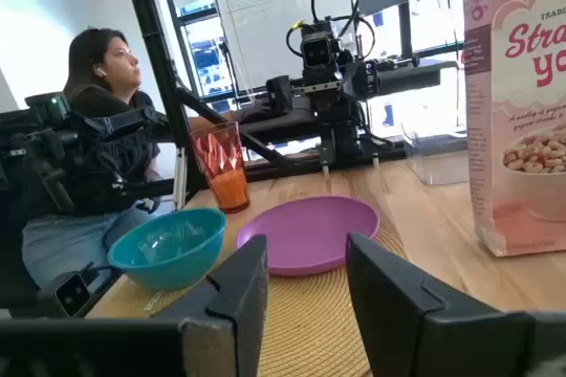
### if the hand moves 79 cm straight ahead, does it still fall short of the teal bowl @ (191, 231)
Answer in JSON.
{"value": false}

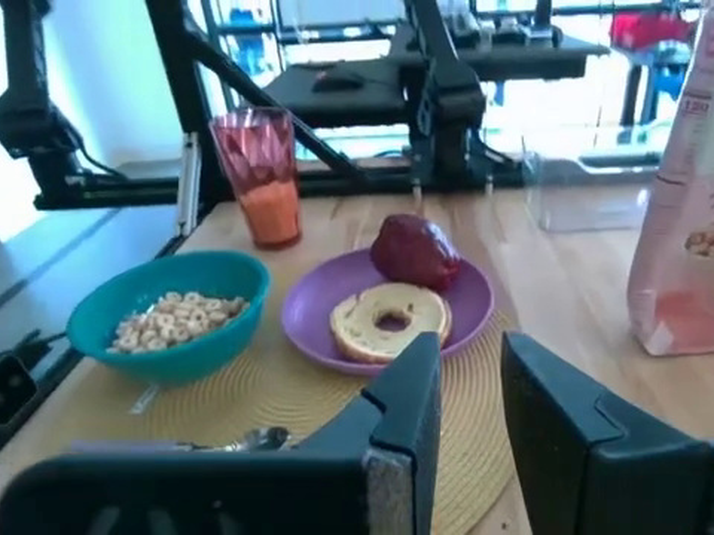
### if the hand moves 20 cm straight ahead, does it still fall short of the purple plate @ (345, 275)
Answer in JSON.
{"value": true}

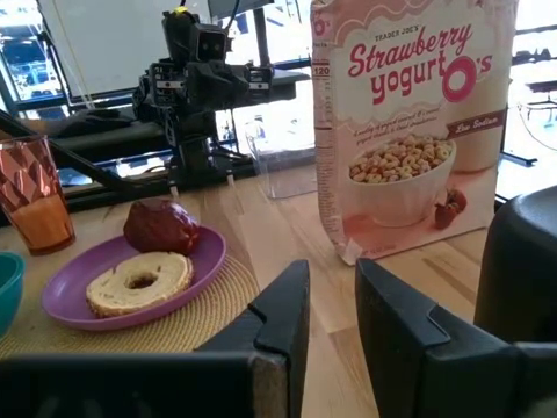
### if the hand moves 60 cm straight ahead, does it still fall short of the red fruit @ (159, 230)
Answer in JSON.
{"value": false}

